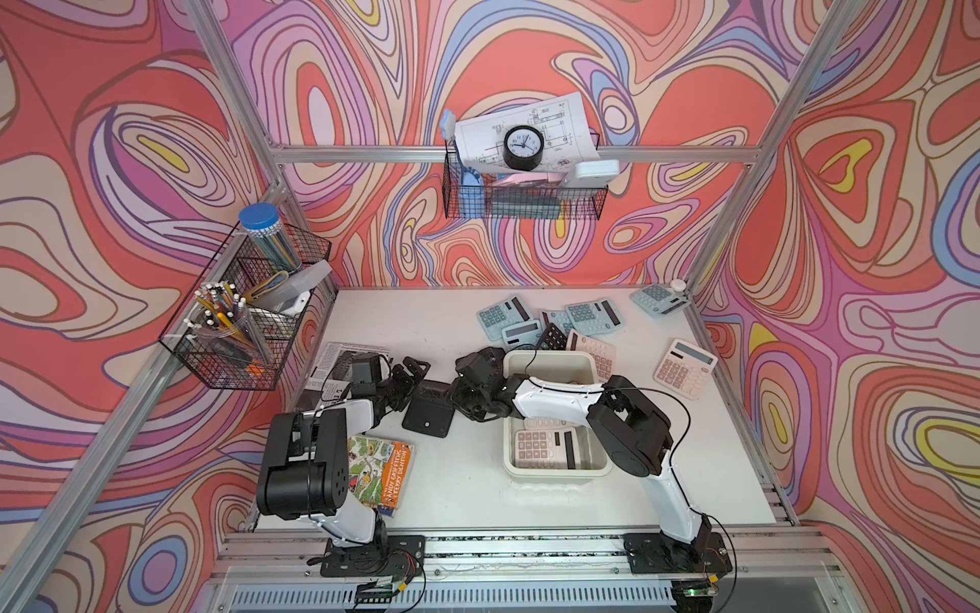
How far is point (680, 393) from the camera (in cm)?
98.4
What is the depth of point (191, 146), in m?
0.691
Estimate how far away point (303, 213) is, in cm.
103.4
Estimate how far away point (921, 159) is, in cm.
58.2
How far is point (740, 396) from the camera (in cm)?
102.8
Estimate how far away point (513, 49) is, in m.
0.773
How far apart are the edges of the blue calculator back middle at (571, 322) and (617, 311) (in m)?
0.147
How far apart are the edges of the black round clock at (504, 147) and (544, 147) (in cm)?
8.6
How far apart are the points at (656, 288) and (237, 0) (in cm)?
123.5
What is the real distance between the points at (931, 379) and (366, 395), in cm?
94.5
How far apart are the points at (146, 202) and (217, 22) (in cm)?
39.6
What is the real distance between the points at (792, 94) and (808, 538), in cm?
94.5
